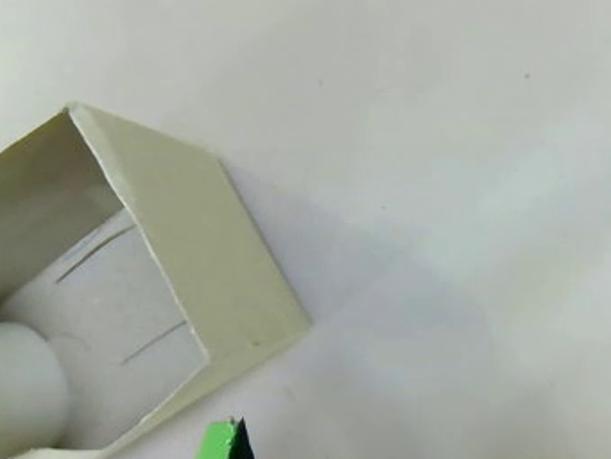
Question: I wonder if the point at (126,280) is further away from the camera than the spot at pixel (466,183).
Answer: yes

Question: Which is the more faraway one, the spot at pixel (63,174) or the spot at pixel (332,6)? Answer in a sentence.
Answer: I think the spot at pixel (332,6).

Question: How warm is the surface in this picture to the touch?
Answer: Can't tell from a photo.

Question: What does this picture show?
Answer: It shows part of an open, cream-coloured box with a rounded white object at its left, on a pale surface.

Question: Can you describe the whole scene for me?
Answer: An open, pale box with slits in its inner surface sits at the left on a plain whitish surface, and a smooth, rounded white object is partly visible at the left edge. A bright green and black tip, probably part of the gripper, pokes in at the bottom. The rest of the view is mostly empty, with soft shadows and a few tiny specks.

